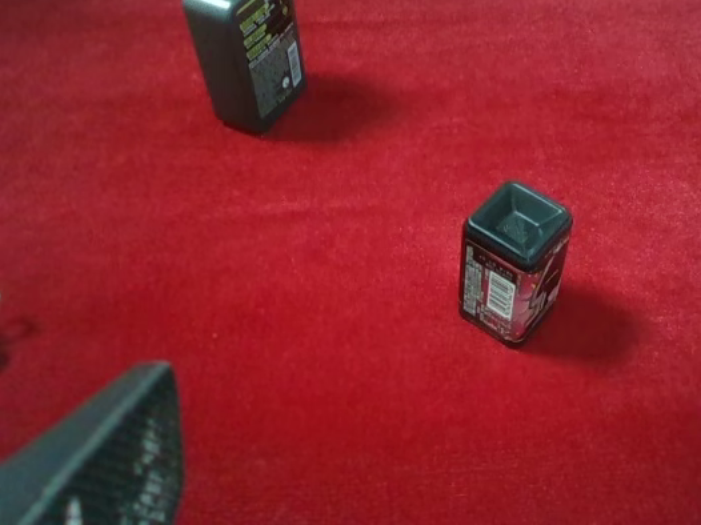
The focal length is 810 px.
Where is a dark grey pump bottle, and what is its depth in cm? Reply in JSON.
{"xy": [240, 8], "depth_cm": 46.6}
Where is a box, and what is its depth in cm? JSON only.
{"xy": [519, 232], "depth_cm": 39.1}
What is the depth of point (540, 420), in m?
0.407
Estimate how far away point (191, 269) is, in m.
0.463
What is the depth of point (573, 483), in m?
0.387
